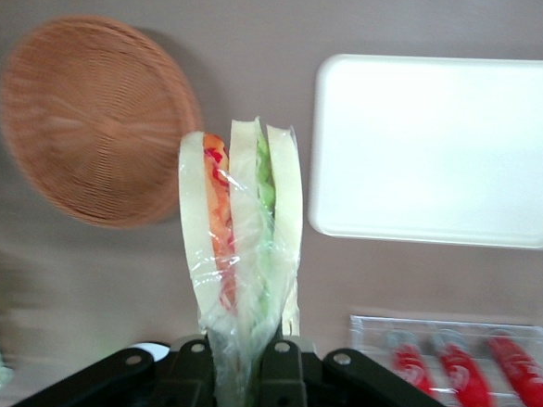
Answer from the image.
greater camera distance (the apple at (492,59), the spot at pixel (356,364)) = Not in frame
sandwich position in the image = (241,244)
